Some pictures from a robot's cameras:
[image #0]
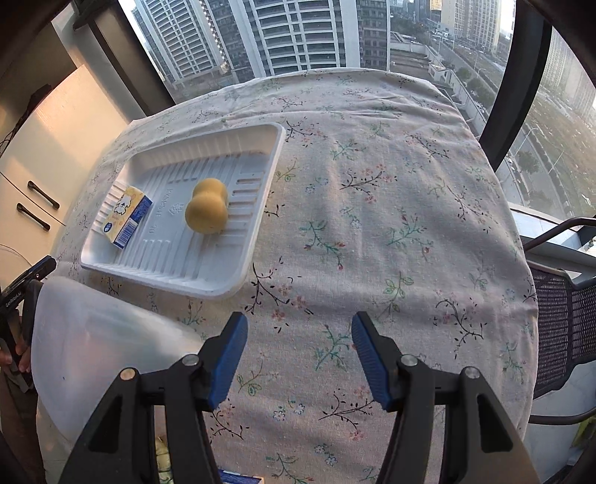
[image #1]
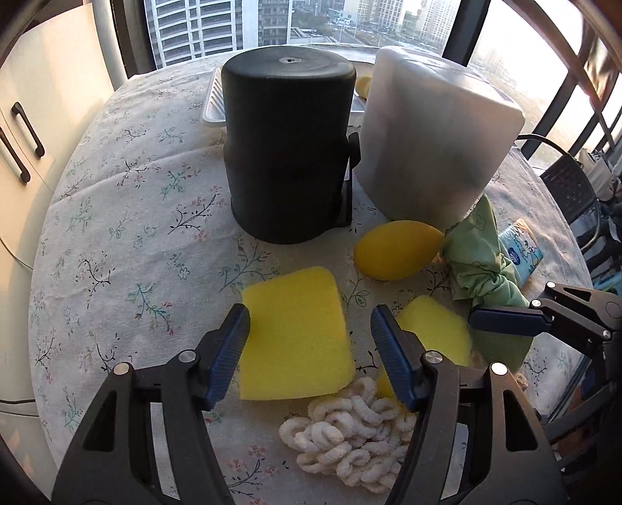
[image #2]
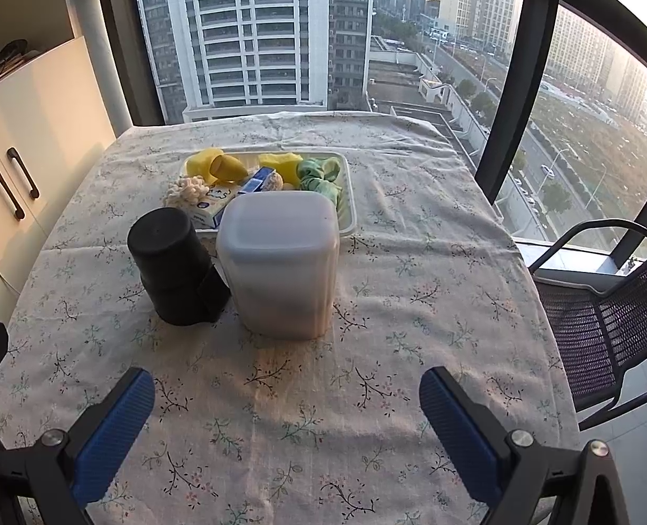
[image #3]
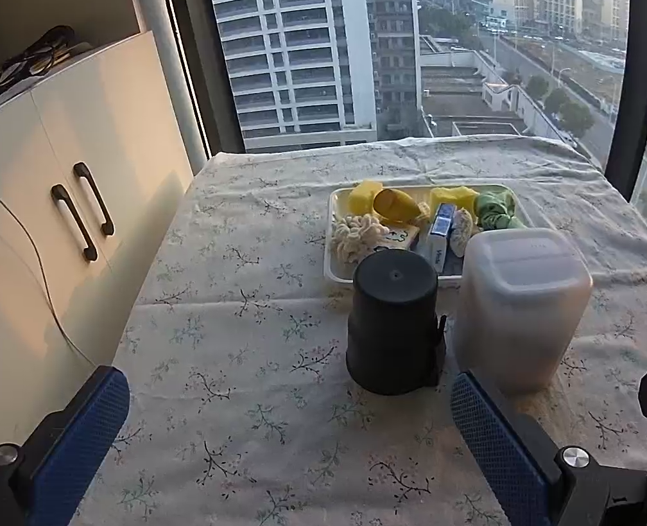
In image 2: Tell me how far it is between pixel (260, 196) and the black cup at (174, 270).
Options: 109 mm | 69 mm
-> 109 mm
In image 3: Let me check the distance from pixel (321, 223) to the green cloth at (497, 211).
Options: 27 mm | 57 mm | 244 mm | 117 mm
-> 244 mm
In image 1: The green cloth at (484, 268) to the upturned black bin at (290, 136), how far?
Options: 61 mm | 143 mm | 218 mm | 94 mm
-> 143 mm
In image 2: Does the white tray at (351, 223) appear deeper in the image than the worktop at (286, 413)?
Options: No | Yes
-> Yes
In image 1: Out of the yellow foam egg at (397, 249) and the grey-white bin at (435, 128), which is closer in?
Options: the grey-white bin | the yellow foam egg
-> the grey-white bin
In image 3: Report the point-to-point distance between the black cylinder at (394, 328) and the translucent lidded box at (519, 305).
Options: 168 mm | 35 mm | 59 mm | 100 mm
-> 100 mm
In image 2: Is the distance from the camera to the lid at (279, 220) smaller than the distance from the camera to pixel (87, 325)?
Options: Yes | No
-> Yes
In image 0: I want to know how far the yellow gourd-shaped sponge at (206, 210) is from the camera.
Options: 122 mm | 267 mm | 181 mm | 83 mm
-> 181 mm
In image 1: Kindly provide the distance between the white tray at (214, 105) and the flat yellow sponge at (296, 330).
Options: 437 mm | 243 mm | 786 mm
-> 243 mm
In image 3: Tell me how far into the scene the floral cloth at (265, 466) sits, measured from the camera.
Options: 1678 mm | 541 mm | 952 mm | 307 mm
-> 307 mm
